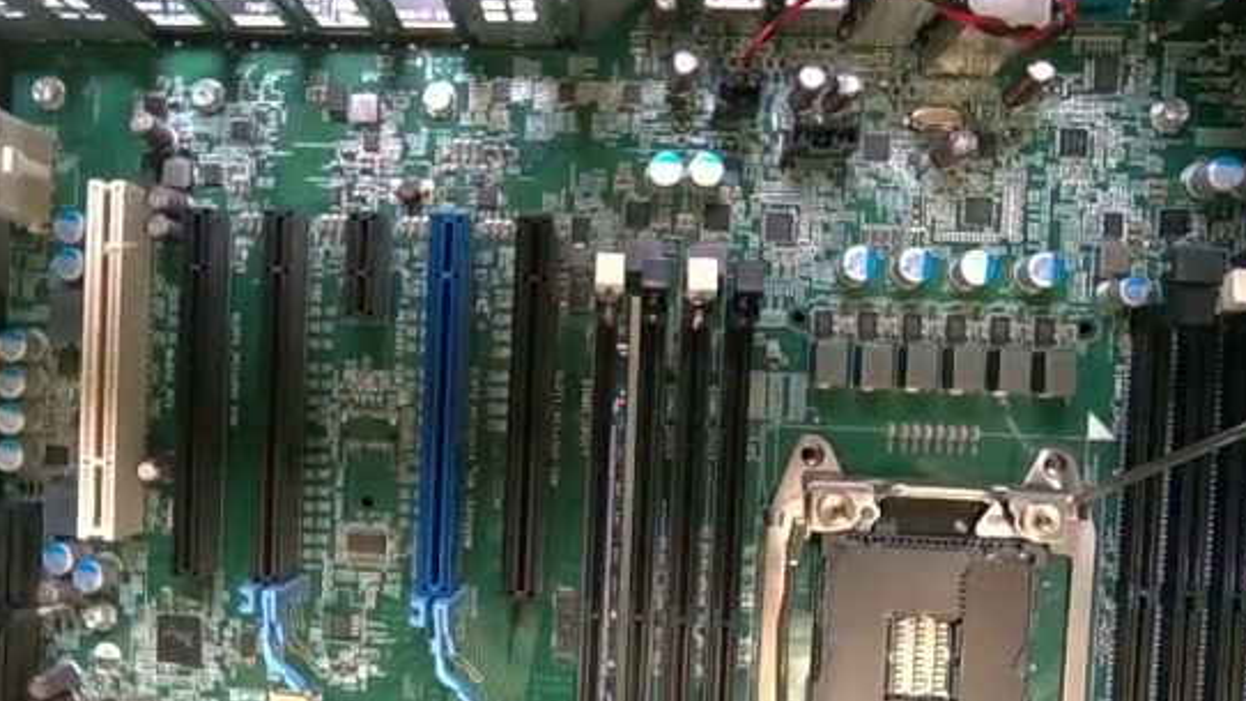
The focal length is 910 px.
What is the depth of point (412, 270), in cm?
22.3
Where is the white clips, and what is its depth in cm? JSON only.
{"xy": [610, 272], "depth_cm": 20.2}
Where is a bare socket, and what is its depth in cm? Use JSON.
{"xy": [925, 649], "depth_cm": 21.5}
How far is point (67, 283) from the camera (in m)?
0.228
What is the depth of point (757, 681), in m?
0.218
